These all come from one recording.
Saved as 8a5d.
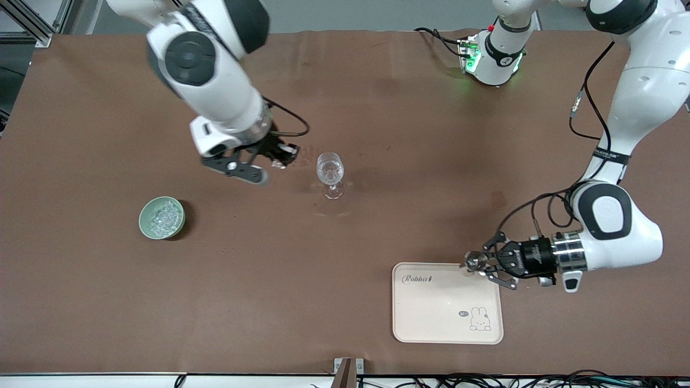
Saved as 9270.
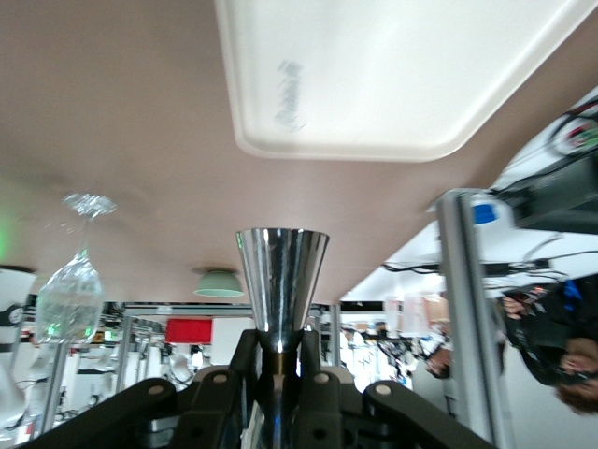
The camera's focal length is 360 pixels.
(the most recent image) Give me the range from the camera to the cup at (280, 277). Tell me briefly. Close to 5.6 inches.
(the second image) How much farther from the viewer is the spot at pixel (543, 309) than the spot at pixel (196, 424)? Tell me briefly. That's about 62.2 inches.
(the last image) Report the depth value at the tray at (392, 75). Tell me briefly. 11.2 inches or so.
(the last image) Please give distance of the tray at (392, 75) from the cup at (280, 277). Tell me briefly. They're about 8.4 inches apart.
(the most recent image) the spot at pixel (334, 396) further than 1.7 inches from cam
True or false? True
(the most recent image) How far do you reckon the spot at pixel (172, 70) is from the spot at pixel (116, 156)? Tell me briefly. Close to 6.7 inches.
